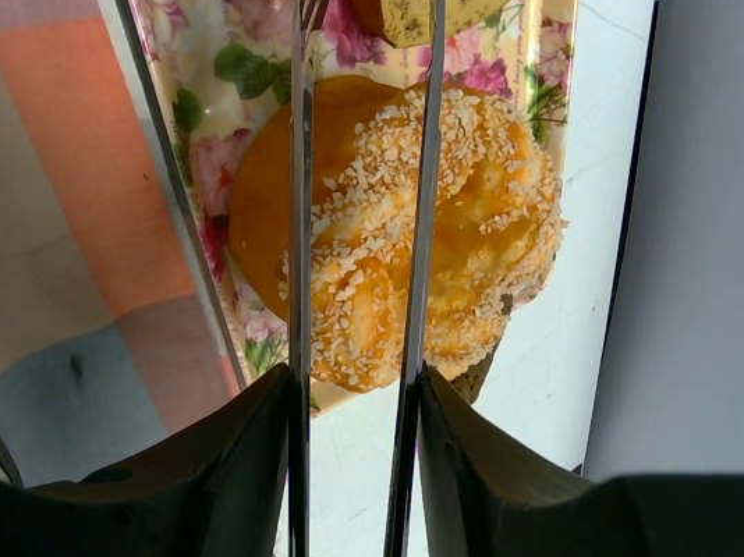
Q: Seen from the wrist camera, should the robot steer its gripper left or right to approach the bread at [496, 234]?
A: right
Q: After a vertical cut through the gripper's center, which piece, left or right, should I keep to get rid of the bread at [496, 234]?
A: left
